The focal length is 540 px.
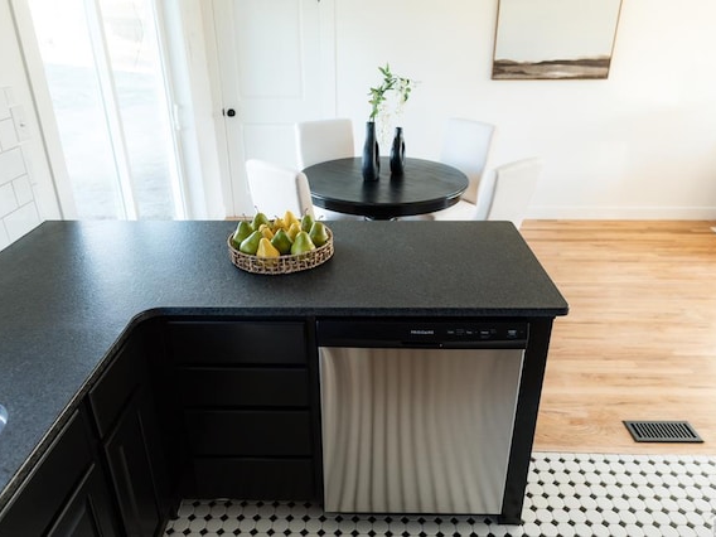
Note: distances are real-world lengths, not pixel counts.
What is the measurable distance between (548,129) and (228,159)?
2.68 meters

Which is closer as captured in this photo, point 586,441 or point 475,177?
point 586,441

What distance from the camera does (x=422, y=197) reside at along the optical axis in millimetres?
2716

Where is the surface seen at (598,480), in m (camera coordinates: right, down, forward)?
(0.92, 0.81, 2.05)

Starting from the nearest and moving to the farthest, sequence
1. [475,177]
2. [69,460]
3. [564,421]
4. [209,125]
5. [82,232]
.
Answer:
[69,460] < [82,232] < [564,421] < [475,177] < [209,125]

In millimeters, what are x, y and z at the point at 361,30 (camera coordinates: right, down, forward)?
(24, -1843, 4160)

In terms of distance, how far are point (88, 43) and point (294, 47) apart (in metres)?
1.87

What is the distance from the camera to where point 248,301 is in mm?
1486

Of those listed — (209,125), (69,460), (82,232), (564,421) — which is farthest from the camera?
(209,125)

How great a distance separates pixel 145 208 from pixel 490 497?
8.69ft

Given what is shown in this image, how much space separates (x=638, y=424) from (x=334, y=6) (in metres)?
3.48

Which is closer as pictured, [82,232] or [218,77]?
[82,232]

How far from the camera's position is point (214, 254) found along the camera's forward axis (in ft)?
5.97

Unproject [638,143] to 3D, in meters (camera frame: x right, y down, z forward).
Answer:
(2.30, -1.03, 4.40)

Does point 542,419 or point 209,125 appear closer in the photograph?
point 542,419

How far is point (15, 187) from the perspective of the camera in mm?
1868

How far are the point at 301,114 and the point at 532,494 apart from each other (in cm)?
340

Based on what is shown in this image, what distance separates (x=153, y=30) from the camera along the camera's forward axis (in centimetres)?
352

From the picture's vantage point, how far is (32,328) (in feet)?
4.57

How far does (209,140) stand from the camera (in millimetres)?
4280

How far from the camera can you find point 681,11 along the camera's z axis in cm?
401

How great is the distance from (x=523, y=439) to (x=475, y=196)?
2.15 metres

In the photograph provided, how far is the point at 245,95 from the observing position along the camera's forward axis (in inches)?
172
